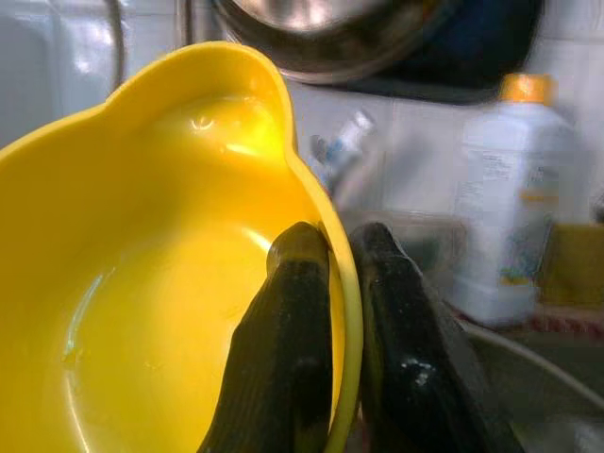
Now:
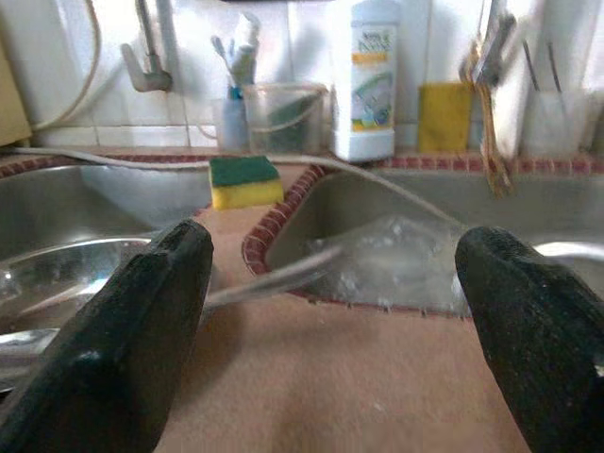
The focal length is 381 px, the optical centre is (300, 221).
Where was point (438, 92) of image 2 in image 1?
[579, 236]
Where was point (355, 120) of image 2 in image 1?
[503, 271]
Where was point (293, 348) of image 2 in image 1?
out of view
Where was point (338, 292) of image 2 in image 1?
out of view
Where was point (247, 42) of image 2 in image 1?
[361, 152]
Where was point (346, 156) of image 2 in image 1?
[483, 314]
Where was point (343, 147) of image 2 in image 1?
[476, 302]
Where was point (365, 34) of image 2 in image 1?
[540, 169]
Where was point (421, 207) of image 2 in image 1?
[574, 389]
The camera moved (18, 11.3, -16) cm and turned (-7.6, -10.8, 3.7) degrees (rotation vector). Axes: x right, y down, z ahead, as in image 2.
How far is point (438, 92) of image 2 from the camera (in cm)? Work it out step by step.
Match in image 1: (579, 236)
Lens distortion: small
Corrected for the turn = (579, 236) rotated by (7.6, 10.8, -3.7) degrees = (710, 159)
Parallax in x = 710 - 438 = 272 px
Pixels from centre = 710 - 300 = 410 px
Depth = (focal length × move right - pixels from centre × move ahead) / parallax = (381 × 18 - 410 × (-16)) / 272 = (6858 - (-6560)) / 272 = 13418 / 272 = 49.3 cm
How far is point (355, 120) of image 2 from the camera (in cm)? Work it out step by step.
Match in image 1: (503, 271)
Lens distortion: small
Corrected for the turn = (503, 271) rotated by (7.6, 10.8, -3.7) degrees = (607, 206)
Parallax in x = 607 - 355 = 252 px
Pixels from centre = 607 - 300 = 307 px
Depth = (focal length × move right - pixels from centre × move ahead) / parallax = (381 × 18 - 307 × (-16)) / 252 = (6858 - (-4912)) / 252 = 11770 / 252 = 46.7 cm
